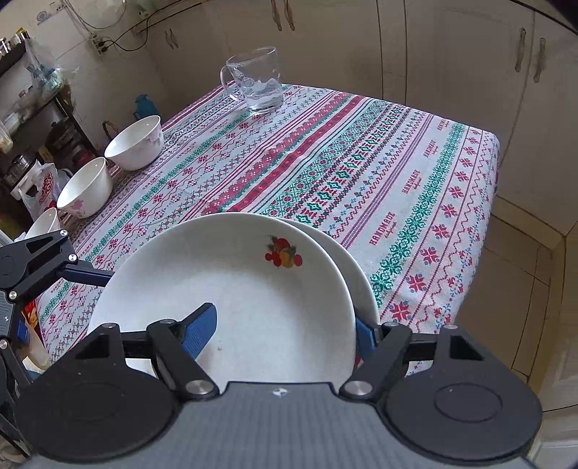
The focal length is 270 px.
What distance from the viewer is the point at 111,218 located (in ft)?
1.106

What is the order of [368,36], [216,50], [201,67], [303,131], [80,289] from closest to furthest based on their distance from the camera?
[80,289] → [303,131] → [368,36] → [216,50] → [201,67]

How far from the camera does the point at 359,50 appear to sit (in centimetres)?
68.8

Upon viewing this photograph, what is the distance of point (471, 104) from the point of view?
57.4cm

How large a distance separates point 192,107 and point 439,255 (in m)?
0.528

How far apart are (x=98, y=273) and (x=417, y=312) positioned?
0.772 feet

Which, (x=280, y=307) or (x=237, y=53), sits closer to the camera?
(x=280, y=307)

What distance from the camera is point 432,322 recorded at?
0.551 ft

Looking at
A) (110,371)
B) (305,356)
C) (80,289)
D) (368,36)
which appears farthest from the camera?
(368,36)

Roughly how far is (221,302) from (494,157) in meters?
0.351

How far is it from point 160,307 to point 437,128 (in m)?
0.374

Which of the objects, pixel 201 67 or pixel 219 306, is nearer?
pixel 219 306

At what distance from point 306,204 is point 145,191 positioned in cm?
23.9

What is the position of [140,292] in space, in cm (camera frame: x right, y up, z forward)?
(-9.8, -3.2, 17.0)

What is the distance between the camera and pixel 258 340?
0.496ft

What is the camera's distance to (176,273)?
0.182 metres

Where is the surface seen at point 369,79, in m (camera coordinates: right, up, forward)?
(0.310, 0.583, 0.760)

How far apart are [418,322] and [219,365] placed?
0.139 metres

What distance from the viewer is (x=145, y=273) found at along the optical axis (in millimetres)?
174

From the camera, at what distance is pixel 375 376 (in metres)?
0.060

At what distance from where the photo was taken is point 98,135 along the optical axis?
4.537ft

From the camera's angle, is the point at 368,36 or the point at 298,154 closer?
the point at 298,154

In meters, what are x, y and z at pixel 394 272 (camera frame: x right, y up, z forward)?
(0.091, -0.019, 0.199)
